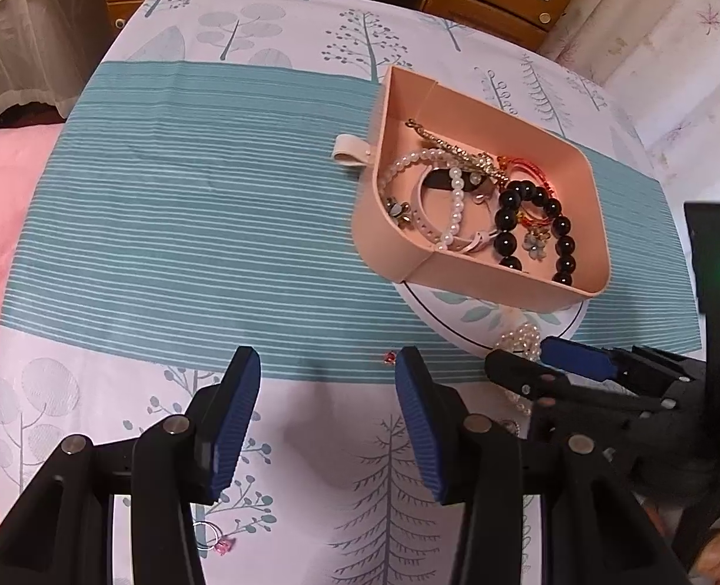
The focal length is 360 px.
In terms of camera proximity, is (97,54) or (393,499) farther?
(97,54)

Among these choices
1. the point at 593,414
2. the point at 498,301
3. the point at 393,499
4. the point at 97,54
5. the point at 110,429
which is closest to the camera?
the point at 593,414

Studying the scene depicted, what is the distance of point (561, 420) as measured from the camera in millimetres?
116

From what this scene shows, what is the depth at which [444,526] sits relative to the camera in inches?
7.03

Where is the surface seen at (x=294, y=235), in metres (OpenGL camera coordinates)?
(-0.038, 0.033, -0.206)

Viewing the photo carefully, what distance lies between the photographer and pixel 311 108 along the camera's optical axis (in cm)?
23.7

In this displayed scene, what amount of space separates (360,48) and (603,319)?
317 millimetres

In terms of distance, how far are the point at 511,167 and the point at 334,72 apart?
0.162 metres

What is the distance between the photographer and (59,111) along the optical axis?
0.739 meters

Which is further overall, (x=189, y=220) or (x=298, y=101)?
(x=298, y=101)

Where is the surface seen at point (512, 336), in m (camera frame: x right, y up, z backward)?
(0.101, -0.031, -0.224)

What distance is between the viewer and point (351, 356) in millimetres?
195

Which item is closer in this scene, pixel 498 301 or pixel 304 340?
pixel 304 340

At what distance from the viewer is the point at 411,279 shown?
0.689ft

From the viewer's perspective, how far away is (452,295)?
0.221 m

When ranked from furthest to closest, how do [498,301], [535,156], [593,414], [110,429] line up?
1. [535,156]
2. [498,301]
3. [110,429]
4. [593,414]

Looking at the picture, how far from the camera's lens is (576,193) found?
249 millimetres

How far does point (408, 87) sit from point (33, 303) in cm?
28.4

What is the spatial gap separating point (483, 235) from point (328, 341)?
0.114m

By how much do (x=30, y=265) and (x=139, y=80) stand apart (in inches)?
6.54

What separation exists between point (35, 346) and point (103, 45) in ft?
3.690

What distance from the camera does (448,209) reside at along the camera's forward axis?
0.237 m

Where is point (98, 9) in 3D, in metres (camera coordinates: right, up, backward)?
(-0.720, 0.773, -0.564)
